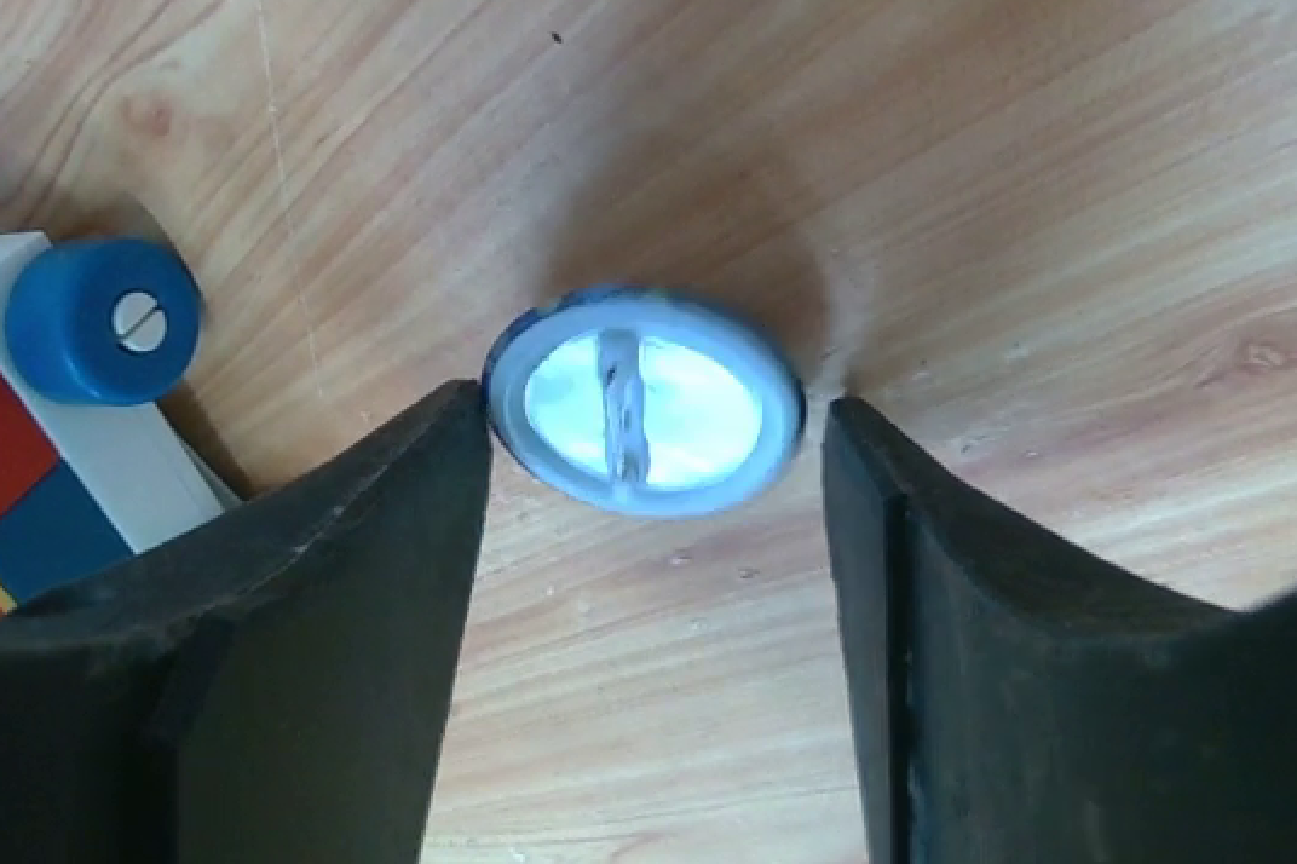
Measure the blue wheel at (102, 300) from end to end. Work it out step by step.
Actual size ≈ 2.5 cm
Edges: (102, 240), (102, 402)
Size in the image = 402 − 240 = 162 px
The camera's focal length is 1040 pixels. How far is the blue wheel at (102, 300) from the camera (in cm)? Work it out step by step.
Distance from the camera = focal length × actual size ÷ size in the image = 1040 × 2.5 ÷ 162 = 16.0 cm
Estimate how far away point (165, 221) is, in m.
0.169
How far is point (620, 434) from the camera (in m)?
0.140
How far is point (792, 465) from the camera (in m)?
0.159
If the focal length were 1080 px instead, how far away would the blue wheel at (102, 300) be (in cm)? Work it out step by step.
Distance from the camera = focal length × actual size ÷ size in the image = 1080 × 2.5 ÷ 162 = 16.7 cm
